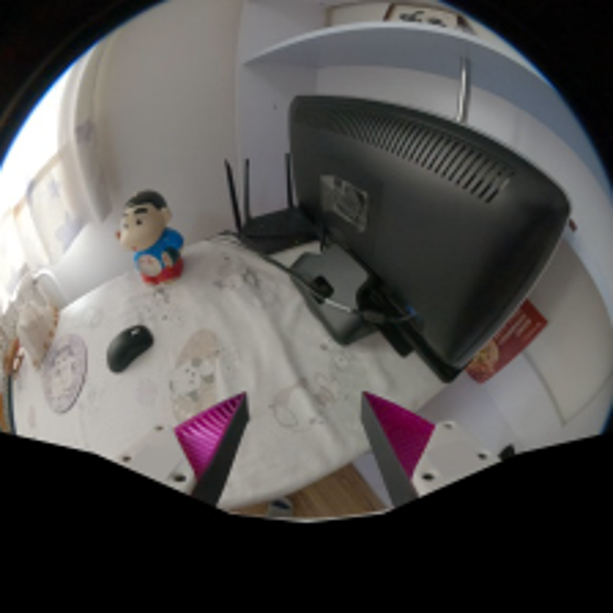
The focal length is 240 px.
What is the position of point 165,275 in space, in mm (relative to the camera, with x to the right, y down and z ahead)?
(-333, -72, 491)

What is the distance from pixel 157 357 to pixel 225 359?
0.468 ft

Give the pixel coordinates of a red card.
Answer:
[510,340]

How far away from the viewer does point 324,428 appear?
1.111 ft

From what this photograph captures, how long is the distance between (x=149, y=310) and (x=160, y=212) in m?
0.217

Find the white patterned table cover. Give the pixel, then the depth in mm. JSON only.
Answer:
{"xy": [275, 370], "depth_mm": 396}

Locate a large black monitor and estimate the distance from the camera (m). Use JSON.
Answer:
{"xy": [425, 206], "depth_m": 0.215}

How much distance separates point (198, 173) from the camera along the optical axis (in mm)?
646

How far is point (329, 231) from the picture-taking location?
0.466m

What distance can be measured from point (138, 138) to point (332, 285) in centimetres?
73.9

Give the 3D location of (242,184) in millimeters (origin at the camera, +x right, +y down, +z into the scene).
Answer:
(-226, -422, 740)

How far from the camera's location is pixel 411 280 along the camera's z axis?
0.299m

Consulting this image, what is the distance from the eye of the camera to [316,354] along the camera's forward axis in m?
0.424

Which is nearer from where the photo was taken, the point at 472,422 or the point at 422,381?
the point at 422,381

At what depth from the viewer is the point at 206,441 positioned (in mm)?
90

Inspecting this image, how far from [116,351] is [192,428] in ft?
1.328

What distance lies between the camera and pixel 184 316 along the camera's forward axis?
1.480ft

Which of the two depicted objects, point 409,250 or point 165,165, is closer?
point 409,250

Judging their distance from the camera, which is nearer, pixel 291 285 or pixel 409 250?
pixel 409 250

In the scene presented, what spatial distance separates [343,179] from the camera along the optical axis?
30.7 cm

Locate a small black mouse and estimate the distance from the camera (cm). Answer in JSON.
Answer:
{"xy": [129, 346], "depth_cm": 36.6}
